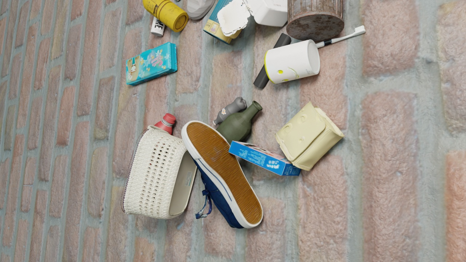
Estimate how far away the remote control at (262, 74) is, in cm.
84.9
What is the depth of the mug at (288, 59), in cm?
77.7
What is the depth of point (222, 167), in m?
0.759
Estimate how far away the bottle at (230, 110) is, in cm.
89.5
